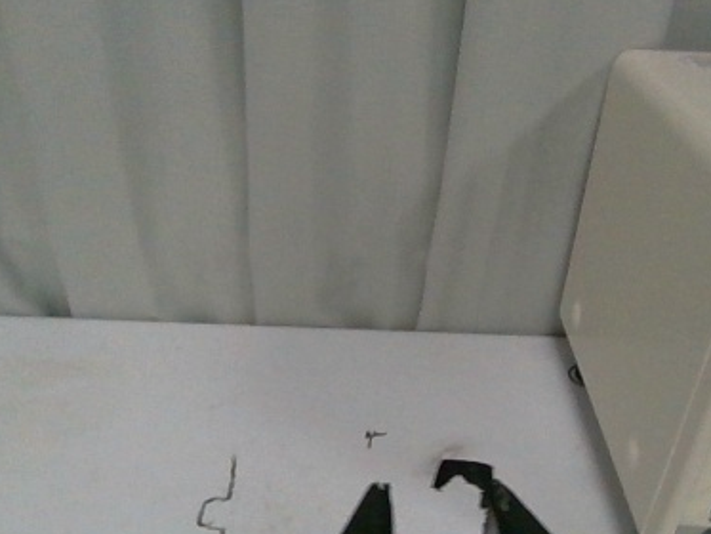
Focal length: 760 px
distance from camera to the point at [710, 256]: 29.6cm.
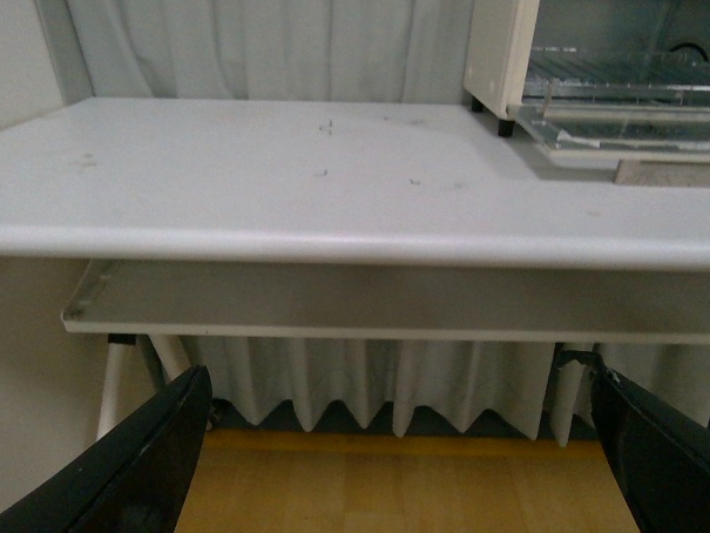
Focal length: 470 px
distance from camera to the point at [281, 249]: 34.5cm.
